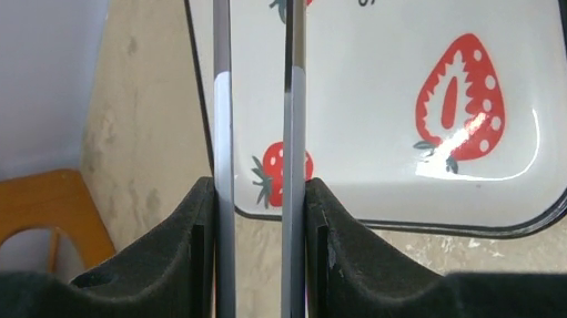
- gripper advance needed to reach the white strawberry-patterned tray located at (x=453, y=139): 6.5 centimeters.
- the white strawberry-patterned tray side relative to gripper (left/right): Right.
